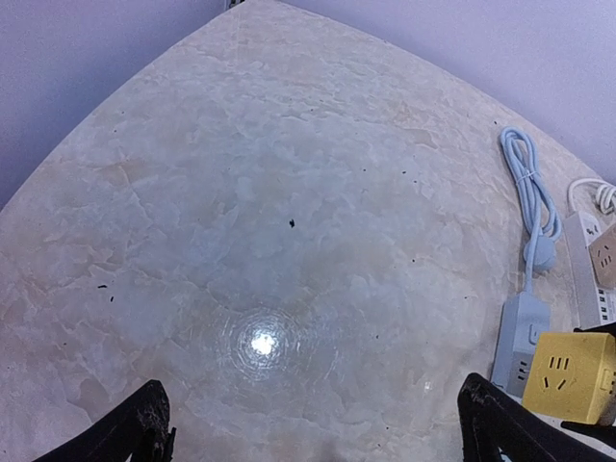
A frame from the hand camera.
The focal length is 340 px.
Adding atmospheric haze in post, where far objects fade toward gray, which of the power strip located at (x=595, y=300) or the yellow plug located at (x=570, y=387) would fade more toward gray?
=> the power strip
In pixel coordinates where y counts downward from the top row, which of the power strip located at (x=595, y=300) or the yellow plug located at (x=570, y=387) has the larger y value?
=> the yellow plug
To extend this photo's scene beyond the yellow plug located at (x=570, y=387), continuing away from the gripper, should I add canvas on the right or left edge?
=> right
